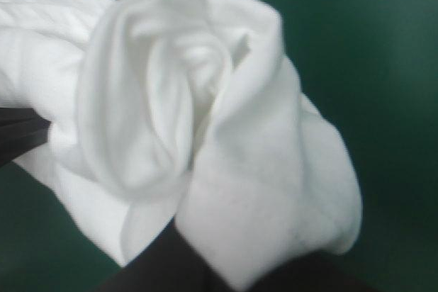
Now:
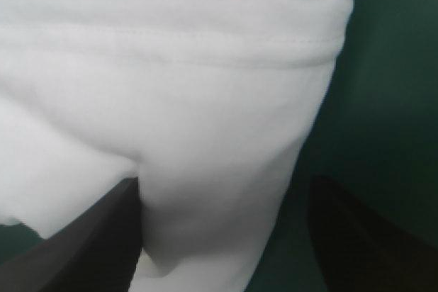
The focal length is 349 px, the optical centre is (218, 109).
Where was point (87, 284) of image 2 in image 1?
on the gripper
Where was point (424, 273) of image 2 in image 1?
on the gripper
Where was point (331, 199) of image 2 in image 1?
on the gripper
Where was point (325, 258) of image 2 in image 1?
on the gripper
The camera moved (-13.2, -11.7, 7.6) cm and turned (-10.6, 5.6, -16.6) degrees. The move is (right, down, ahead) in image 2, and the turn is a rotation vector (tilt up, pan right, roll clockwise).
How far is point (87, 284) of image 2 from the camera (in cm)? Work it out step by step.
In image 1: it moves with the camera, so can't triangulate
Depth: about 7.7 cm
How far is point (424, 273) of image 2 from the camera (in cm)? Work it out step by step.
In image 1: it moves with the camera, so can't triangulate
Depth: about 6.4 cm
